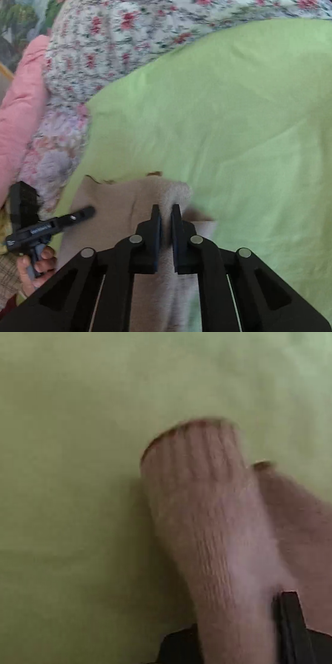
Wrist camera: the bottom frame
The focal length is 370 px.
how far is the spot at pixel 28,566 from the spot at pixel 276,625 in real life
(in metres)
approximately 0.086 m
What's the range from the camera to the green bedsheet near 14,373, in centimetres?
approximately 15.5 cm
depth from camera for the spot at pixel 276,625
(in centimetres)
approximately 9.6 cm
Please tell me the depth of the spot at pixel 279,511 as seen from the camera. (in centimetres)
approximately 14.1 cm
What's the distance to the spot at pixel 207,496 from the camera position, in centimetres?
approximately 11.4 cm
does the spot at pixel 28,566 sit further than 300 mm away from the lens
no
